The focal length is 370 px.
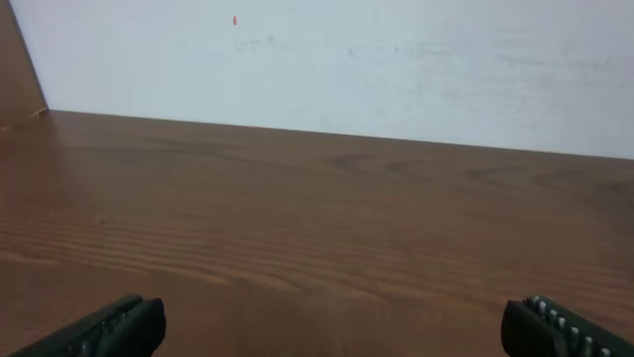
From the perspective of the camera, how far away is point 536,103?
0.550 metres

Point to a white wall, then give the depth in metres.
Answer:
[368, 48], 0.549 metres

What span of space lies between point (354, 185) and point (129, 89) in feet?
1.398

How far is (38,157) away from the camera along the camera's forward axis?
1.699 feet

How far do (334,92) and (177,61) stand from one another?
0.836 ft

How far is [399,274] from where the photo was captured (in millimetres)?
340

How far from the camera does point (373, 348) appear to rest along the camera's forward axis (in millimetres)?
273

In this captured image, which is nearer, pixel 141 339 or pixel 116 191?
pixel 141 339

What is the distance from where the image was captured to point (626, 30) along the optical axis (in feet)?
1.600

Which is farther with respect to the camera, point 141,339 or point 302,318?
point 302,318

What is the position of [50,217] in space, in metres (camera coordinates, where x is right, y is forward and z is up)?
(-0.283, 0.405, -0.041)

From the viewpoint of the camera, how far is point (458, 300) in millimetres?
314

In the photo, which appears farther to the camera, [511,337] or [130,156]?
[130,156]

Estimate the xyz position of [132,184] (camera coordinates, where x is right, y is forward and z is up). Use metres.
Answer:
(-0.226, 0.466, -0.007)

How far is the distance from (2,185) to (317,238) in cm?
38.5

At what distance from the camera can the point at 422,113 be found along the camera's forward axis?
0.583 metres

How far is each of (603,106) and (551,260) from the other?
329 millimetres

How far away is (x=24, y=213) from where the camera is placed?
0.410m
